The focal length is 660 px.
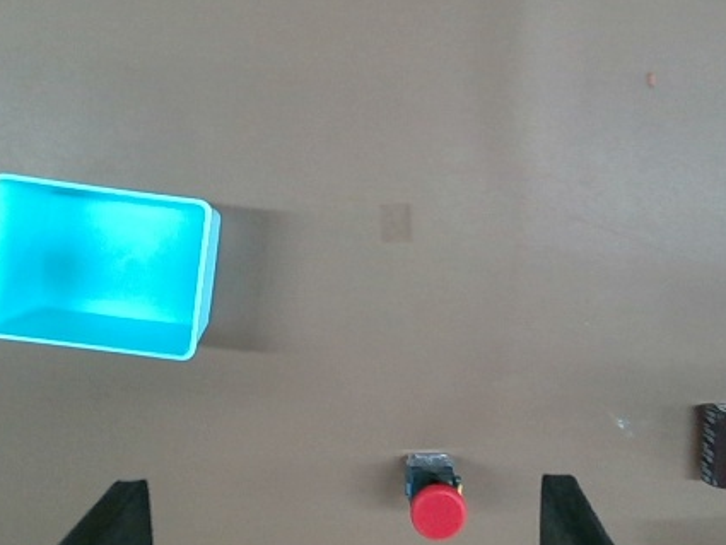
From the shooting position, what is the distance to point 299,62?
0.50 m

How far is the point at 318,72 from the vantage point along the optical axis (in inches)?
19.77

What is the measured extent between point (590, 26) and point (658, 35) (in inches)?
2.20

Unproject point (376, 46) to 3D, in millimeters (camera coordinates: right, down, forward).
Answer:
(11, -173, 501)

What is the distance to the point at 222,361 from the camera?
1.717ft

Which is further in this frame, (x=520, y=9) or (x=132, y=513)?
(x=520, y=9)

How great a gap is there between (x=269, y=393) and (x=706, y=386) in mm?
356

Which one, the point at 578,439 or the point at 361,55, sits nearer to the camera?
the point at 361,55

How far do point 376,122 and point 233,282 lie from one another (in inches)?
6.54

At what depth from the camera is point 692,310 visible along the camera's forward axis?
52.8 centimetres

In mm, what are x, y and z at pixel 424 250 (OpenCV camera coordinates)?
(49, -18, 518)

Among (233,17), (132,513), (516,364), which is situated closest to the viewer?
(132,513)

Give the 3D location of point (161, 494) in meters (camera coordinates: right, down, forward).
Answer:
(-0.157, 0.174, 0.533)

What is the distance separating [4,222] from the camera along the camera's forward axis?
45.3cm

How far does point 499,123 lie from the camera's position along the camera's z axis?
50.9 cm

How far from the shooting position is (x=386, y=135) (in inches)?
20.00

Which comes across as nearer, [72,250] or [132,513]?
[132,513]

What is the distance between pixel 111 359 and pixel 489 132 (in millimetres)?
341

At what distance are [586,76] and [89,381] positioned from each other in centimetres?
45.4

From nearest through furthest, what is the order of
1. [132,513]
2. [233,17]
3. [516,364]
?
[132,513] → [233,17] → [516,364]

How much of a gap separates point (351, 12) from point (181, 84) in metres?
0.14

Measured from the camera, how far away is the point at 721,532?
0.55 m

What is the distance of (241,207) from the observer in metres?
0.51
